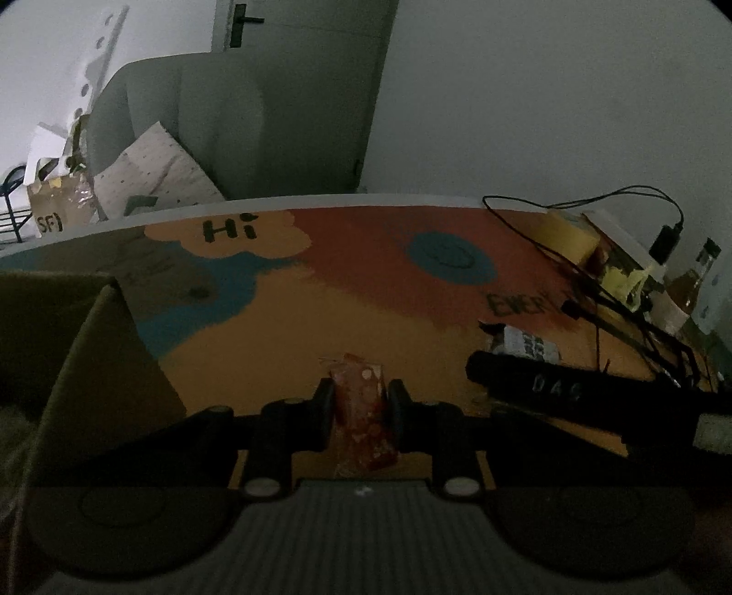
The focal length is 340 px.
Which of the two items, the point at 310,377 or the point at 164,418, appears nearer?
the point at 164,418

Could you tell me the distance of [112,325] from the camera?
81 millimetres

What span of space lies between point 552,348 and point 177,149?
84.8 cm

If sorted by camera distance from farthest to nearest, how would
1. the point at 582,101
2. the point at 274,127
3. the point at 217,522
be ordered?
the point at 274,127, the point at 582,101, the point at 217,522

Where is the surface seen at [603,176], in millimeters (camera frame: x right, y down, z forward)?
(581, -313, 625)

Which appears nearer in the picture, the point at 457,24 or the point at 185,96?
the point at 185,96

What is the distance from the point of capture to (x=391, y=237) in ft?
1.11

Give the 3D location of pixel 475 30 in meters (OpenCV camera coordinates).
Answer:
(0.399, -0.975, 0.861)

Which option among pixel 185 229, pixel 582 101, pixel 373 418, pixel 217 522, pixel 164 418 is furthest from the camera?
pixel 582 101

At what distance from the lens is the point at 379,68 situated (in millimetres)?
1484

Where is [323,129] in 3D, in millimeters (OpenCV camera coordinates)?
(-207, -951, 1649)

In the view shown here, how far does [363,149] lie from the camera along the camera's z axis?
1816 mm

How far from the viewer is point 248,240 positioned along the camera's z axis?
0.960 ft

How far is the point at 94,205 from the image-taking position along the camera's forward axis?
110.8cm

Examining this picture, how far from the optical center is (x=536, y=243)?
1.263ft

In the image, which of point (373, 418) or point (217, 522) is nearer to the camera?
point (217, 522)

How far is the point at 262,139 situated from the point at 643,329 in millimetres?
828

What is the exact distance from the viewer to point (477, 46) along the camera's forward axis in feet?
2.90

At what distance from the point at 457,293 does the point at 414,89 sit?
1.38 meters

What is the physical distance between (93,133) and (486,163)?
1147 mm

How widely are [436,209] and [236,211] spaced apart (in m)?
0.24

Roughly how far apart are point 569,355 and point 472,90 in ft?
3.57

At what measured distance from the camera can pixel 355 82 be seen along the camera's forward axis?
151.0 cm
